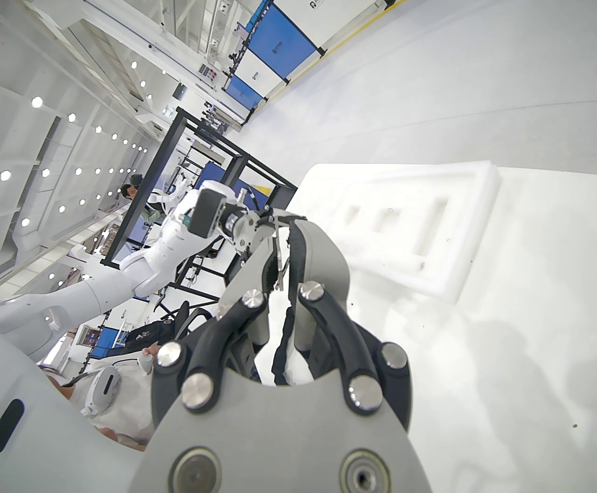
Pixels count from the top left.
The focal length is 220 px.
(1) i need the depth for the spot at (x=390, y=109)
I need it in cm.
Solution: Roughly 161.1 cm
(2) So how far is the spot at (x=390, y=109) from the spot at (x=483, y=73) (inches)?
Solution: Roughly 24.0 in
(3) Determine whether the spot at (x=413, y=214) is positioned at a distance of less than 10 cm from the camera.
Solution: No
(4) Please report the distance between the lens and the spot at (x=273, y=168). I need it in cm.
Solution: Roughly 303.8 cm
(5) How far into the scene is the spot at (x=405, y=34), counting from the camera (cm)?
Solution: Roughly 190.9 cm
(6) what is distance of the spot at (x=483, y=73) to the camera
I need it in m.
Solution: Roughly 1.085 m
